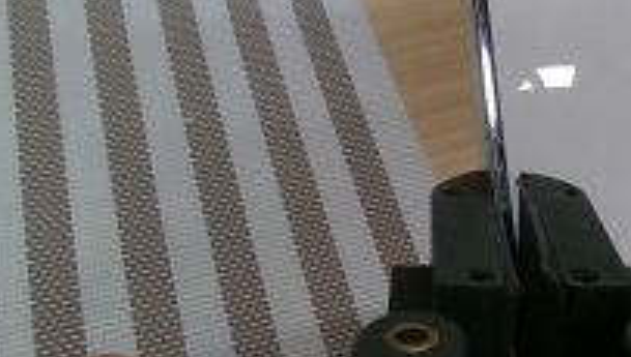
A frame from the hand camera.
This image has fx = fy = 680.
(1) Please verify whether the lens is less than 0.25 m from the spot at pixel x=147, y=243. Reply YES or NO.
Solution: YES.
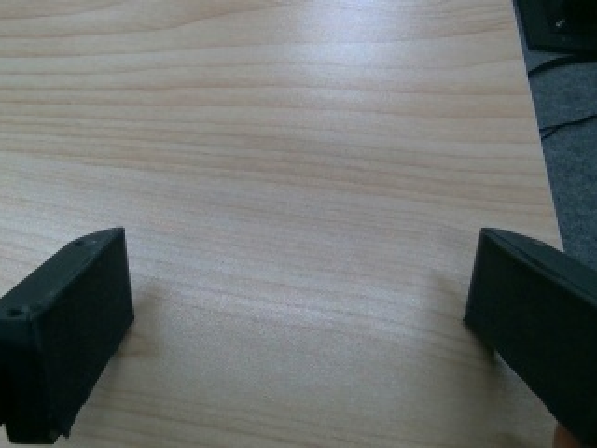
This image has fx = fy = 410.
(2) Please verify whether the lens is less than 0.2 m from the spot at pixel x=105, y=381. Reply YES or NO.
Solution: YES.
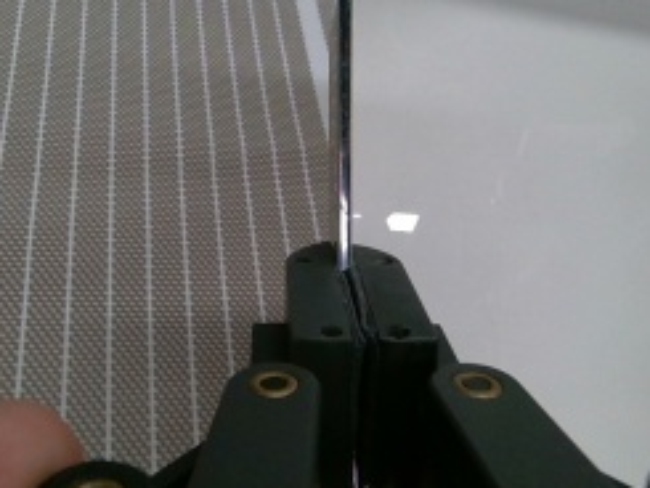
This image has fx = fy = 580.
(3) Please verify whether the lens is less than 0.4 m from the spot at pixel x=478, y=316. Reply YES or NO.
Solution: YES.
